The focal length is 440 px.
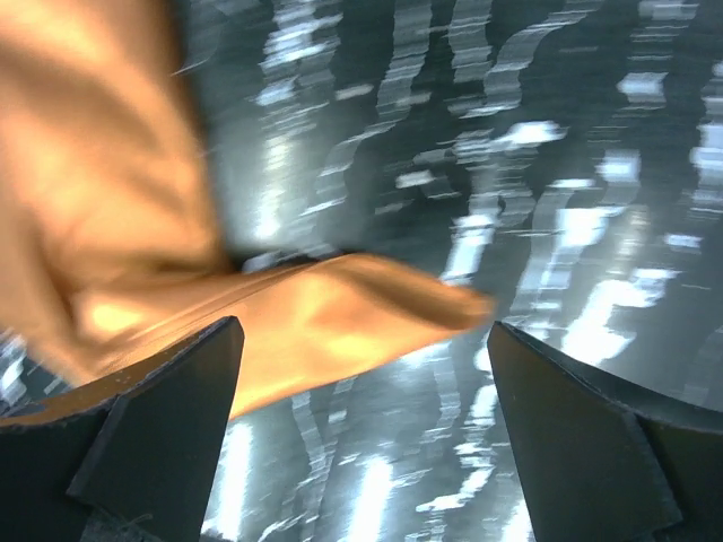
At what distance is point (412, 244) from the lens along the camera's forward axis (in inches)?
8.66

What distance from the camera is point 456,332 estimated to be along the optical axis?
0.224m

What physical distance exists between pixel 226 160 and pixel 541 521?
199 millimetres

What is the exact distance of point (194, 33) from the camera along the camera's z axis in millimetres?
206

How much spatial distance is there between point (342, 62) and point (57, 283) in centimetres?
19.9

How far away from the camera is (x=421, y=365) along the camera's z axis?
0.782 feet

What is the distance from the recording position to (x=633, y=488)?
6.9 cm

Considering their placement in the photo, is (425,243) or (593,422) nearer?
(593,422)

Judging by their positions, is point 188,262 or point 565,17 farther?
point 188,262

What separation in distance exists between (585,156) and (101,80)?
0.775 feet

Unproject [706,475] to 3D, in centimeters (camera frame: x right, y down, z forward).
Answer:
(4.2, 2.5, 5.4)

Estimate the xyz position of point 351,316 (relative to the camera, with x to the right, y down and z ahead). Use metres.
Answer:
(-0.007, 0.021, 0.226)

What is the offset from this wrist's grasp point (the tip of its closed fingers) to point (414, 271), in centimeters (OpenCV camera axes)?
(2.6, -2.2, 7.4)

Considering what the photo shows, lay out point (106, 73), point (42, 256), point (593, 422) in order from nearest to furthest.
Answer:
1. point (593, 422)
2. point (106, 73)
3. point (42, 256)

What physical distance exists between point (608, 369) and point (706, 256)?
69 mm

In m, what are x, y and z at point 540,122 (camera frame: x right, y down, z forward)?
(0.078, -0.068, 0.196)

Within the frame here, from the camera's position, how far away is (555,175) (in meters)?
0.201

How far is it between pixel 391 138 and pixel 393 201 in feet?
0.097

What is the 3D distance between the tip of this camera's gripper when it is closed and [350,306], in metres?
0.075

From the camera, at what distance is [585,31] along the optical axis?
0.183 meters

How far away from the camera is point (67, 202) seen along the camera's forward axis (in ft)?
0.781

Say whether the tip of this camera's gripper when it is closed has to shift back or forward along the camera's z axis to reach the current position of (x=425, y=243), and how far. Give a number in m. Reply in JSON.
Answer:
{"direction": "forward", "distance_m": 0.070}

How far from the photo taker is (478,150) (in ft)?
0.666

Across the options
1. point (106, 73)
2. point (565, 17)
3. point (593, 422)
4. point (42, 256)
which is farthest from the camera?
point (42, 256)

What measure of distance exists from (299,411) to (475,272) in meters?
0.129

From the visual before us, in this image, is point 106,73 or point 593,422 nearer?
point 593,422

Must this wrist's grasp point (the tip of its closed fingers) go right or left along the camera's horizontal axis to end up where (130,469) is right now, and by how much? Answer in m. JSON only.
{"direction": "left", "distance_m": 0.042}
